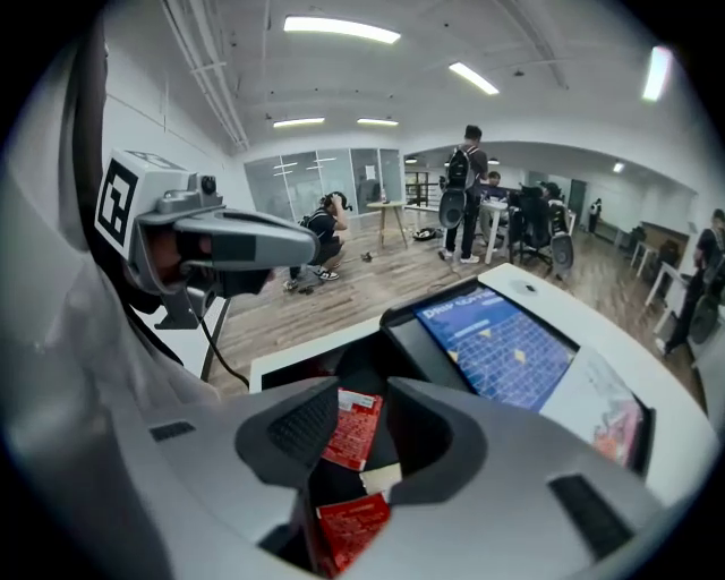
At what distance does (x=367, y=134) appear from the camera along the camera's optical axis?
4.190 metres

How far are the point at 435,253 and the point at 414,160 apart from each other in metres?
4.512

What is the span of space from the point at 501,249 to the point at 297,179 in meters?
5.229

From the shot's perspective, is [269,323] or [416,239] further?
[416,239]

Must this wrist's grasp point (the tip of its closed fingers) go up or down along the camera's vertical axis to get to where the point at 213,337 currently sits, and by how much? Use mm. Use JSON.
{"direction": "down", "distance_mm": 354}

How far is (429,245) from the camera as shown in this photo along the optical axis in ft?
8.540

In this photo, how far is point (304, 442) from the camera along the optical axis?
2.64 inches

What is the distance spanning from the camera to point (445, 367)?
4.35 inches

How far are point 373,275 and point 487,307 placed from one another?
1.849m

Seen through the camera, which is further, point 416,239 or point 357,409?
point 416,239

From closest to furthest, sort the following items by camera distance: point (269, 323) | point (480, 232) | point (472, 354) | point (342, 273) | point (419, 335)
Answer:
point (472, 354) → point (419, 335) → point (269, 323) → point (342, 273) → point (480, 232)

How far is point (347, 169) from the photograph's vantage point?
460.0 cm

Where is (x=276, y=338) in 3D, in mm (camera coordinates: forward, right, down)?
(1305, -723, 371)

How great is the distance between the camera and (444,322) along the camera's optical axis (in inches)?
5.45

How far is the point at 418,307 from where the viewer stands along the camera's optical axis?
0.531ft

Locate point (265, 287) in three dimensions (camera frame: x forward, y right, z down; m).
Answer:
(2.056, -1.289, -0.082)

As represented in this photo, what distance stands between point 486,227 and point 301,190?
4.789 metres

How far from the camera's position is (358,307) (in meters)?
1.524

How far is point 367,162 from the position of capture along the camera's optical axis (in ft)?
15.399

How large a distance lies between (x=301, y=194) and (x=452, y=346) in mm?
5634

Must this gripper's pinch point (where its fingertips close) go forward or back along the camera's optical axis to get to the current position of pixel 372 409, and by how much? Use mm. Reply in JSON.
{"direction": "forward", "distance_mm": 33}

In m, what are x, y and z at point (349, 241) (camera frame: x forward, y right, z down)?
(3.147, -0.281, -0.976)

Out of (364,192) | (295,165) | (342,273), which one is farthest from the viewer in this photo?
(364,192)

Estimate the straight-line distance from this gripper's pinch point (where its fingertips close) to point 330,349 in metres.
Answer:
0.048

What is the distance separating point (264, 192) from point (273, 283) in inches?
145.65

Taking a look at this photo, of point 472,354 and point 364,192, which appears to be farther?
point 364,192

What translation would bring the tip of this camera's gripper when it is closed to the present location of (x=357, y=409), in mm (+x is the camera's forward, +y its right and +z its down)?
(35, 1, 55)
